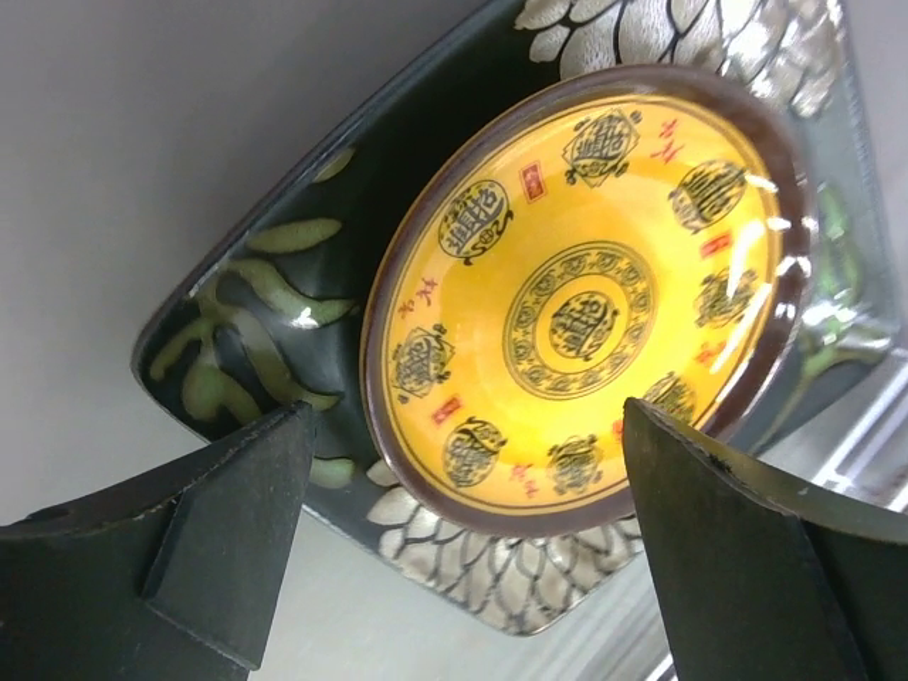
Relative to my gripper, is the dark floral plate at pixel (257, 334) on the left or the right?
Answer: left
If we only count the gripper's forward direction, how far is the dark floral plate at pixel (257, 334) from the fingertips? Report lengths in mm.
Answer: 9
